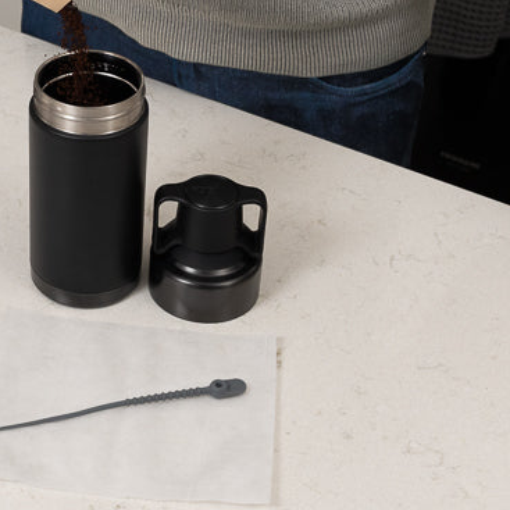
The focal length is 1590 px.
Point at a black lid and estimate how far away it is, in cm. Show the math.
Location: (207, 250)
Endpoints: (200, 321), (214, 175)
Apparent size = sqrt((214 - 200)^2 + (321 - 175)^2) = 147 px
Actual size ≈ 11.6 cm
Depth = focal length * actual size / apparent size = 1590 * 11.6 / 147 = 125.5 cm
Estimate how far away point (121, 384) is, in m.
1.22
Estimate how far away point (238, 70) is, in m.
1.58
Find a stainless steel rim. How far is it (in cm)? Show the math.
Location: (91, 113)
Endpoints: (34, 103), (145, 96)
Apparent size = sqrt((145 - 34)^2 + (103 - 96)^2) = 111 px
Actual size ≈ 8.3 cm
Depth = focal length * actual size / apparent size = 1590 * 8.3 / 111 = 118.9 cm
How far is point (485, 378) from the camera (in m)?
1.24
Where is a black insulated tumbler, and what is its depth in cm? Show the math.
Location: (88, 181)
Endpoints: (82, 306), (91, 50)
Apparent size = sqrt((91 - 82)^2 + (306 - 50)^2) = 256 px
Actual size ≈ 19.7 cm
Depth = focal length * actual size / apparent size = 1590 * 19.7 / 256 = 122.4 cm
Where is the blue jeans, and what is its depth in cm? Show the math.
Location: (280, 96)
Endpoints: (21, 27), (416, 124)
Apparent size = sqrt((416 - 21)^2 + (124 - 27)^2) = 407 px
Actual size ≈ 40.8 cm
Depth = focal length * actual size / apparent size = 1590 * 40.8 / 407 = 159.4 cm
